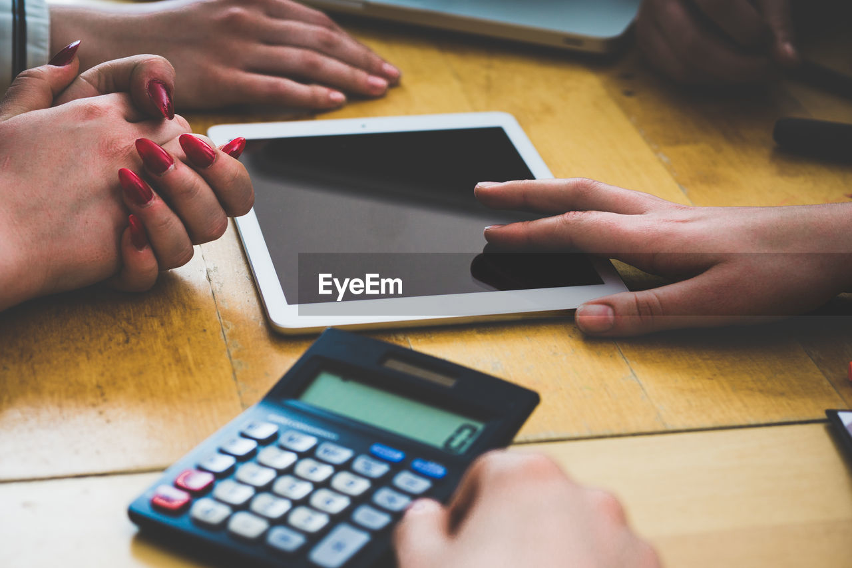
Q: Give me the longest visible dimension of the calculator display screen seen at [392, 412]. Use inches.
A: Somewhere around 2.8 inches.
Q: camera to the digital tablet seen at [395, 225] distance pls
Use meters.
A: Its depth is about 0.641 meters.
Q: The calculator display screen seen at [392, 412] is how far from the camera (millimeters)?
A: It's about 507 millimeters away.
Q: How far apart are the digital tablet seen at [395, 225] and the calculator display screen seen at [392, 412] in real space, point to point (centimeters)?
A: Approximately 15.7 centimeters.
